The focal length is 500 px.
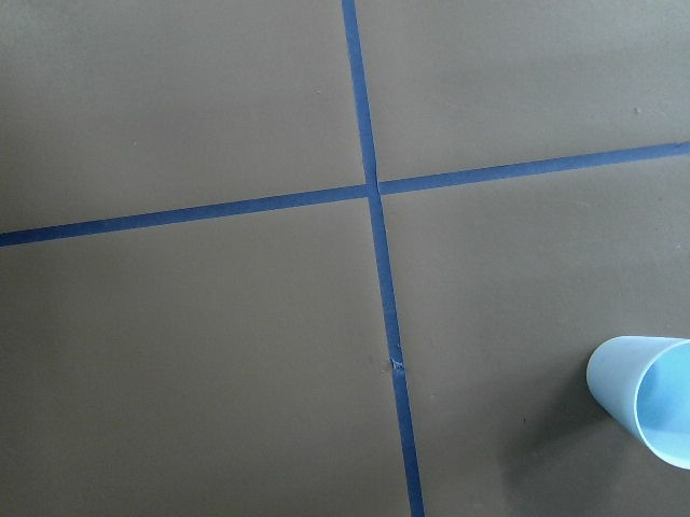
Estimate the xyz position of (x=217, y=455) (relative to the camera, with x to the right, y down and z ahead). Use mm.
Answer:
(-95, 143, 371)

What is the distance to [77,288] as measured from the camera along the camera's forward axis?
0.373 m

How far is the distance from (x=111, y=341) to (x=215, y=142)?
167mm

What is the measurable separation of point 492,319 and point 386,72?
0.659ft

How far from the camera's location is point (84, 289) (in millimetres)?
373

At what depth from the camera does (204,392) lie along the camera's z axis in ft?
1.219

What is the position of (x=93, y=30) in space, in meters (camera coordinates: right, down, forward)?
(-0.190, -0.174, 0.376)

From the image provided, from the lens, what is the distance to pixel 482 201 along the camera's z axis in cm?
37.5

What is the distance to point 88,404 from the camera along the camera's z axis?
371 millimetres

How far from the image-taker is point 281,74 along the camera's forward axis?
376 mm

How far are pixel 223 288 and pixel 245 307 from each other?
0.022 m

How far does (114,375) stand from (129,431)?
43 millimetres

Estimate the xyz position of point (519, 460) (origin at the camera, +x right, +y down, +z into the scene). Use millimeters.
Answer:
(129, 148, 371)

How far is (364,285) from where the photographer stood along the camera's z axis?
1.226 feet

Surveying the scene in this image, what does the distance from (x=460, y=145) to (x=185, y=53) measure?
21.8 cm

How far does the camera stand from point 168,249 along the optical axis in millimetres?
374

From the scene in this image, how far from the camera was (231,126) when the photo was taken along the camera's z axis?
1.232 ft

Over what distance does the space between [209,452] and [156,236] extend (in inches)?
6.51
